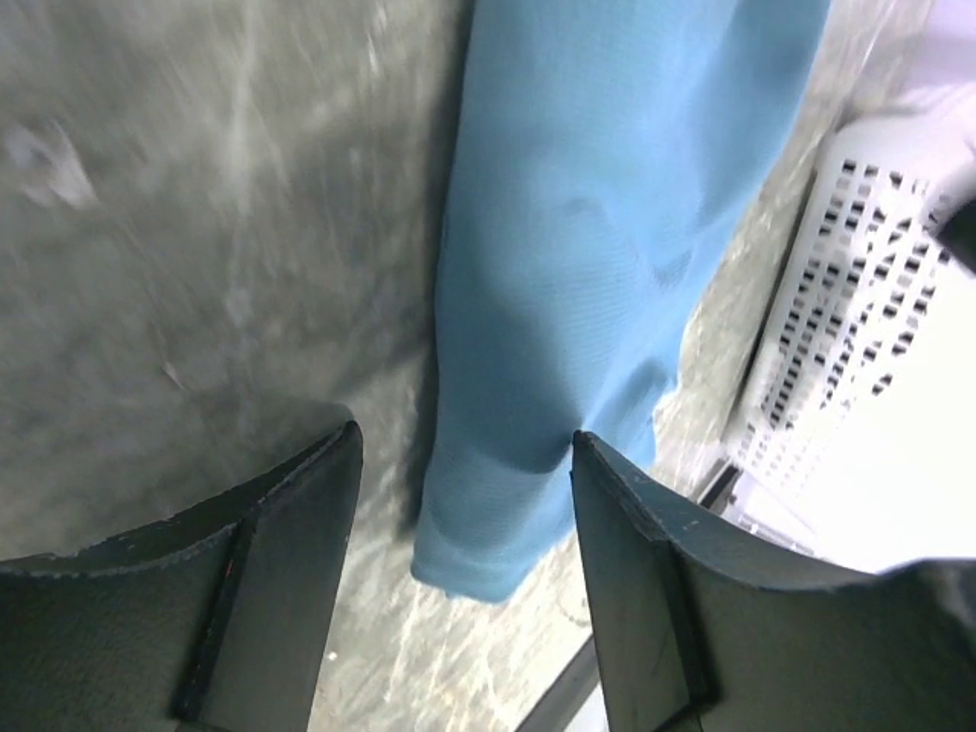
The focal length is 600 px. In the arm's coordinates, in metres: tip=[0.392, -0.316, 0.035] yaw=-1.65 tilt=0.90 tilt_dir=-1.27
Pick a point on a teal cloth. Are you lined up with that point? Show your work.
Teal cloth: pixel (621, 136)
Going straight down, the gripper lands at: (399, 403)
Offset right in the image ≈ 0.051 m
Offset up in the image ≈ 0.065 m
Image right, in the arm's axes = (cos(yaw), sin(yaw)) = (cos(-1.65), sin(-1.65)) = (-0.079, -0.997)
Image up, in the arm's axes = (-sin(yaw), cos(yaw)) = (0.997, -0.079)
Move = offset right × image right + offset up × image up = 0.051 × (-0.079, -0.997) + 0.065 × (0.997, -0.079) = (0.061, -0.056) m
New position = tip + move = (0.392, -0.316) + (0.061, -0.056) = (0.453, -0.372) m
Length of the move = √(0.061² + (-0.056)²) = 0.083 m
Lined up (within 0.02 m)? 0.083 ≥ 0.02, so no
